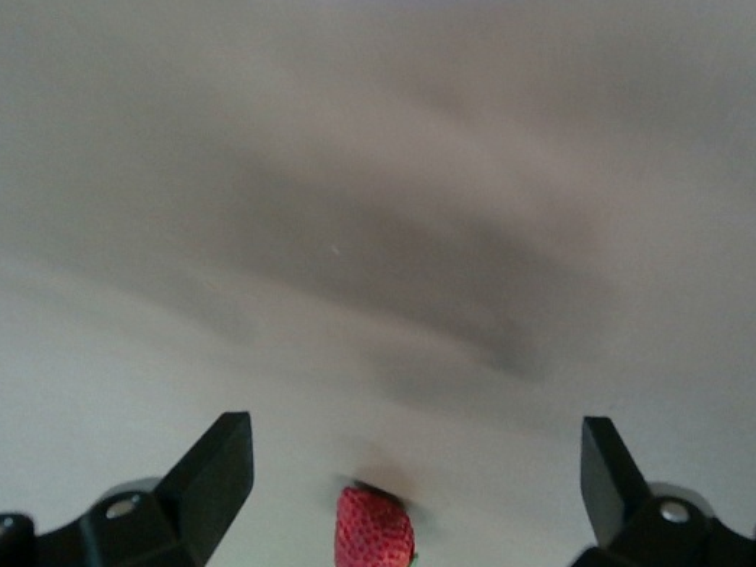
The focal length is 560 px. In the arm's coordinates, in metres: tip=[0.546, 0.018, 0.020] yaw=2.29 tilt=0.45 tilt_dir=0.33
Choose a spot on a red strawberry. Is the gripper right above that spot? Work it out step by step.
Red strawberry: at (373, 537)
Where the gripper would land: (438, 367)
Gap right in the picture ~ -0.024 m
Gap up in the picture ~ -0.076 m
Picture right, in the arm's axes = (cos(yaw), sin(yaw)) = (cos(2.29), sin(2.29)) = (-0.659, 0.752)
Picture up, in the arm's axes = (-sin(yaw), cos(yaw)) = (-0.752, -0.659)
Move = gap right * picture right + gap up * picture up = -0.024 * (-0.659, 0.752) + (-0.076) * (-0.752, -0.659) = (0.073, 0.032) m
New position = tip + move = (0.546, 0.018) + (0.073, 0.032) = (0.619, 0.050) m
Length of the move = sqrt(0.073**2 + 0.032**2) = 0.080 m
Lined up (within 0.02 m)? 0.080 >= 0.02, so no
